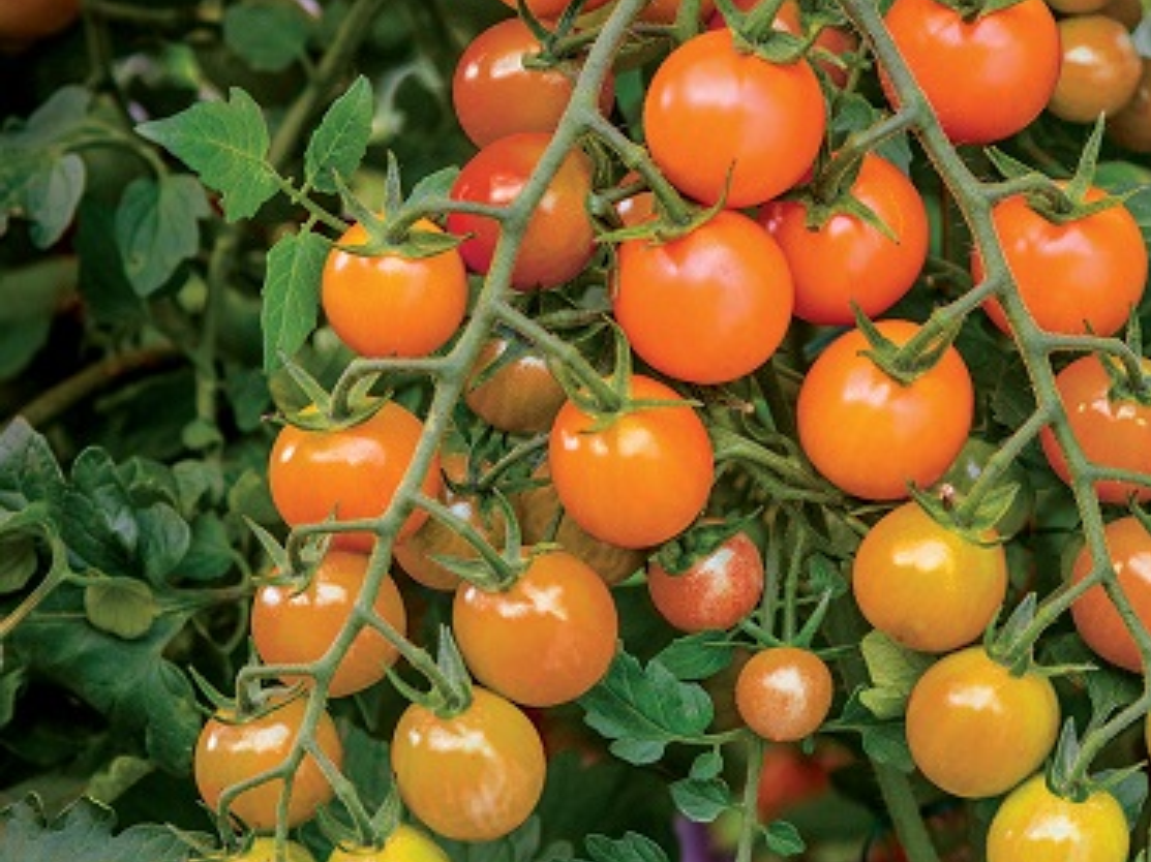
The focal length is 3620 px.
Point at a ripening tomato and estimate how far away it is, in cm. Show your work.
Location: (705, 299)
Edge pixels: (615, 311), (789, 286)
Size in the image = sqrt((789 - 615)^2 + (311 - 286)^2) = 176 px
Physical size: about 2.7 cm
Distance from the camera = focal length * physical size / size in the image = 3620 * 2.7 / 176 = 55.5 cm
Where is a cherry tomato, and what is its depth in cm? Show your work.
Location: (733, 122)
Edge pixels: (646, 94), (820, 147)
Size in the image = sqrt((820 - 646)^2 + (147 - 94)^2) = 182 px
Physical size: about 2.8 cm
Distance from the camera = focal length * physical size / size in the image = 3620 * 2.8 / 182 = 55.7 cm
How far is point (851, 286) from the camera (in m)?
0.59
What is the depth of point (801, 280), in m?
0.59
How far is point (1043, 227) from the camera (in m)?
0.59
